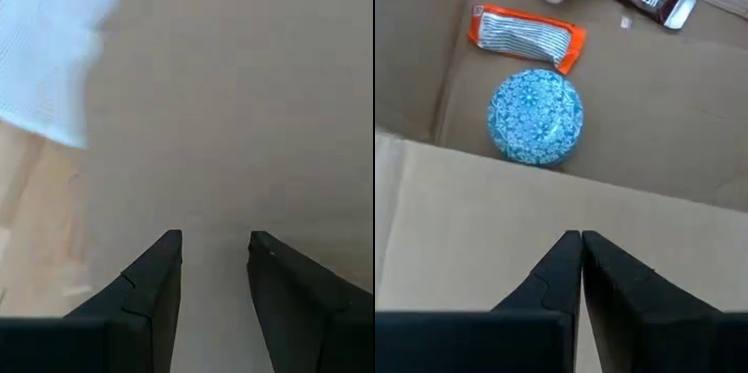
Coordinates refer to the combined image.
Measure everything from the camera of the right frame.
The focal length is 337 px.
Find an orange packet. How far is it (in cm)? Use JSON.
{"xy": [527, 35], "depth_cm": 25.2}
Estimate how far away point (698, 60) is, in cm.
25.7
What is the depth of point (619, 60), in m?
0.259
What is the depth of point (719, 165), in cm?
25.1
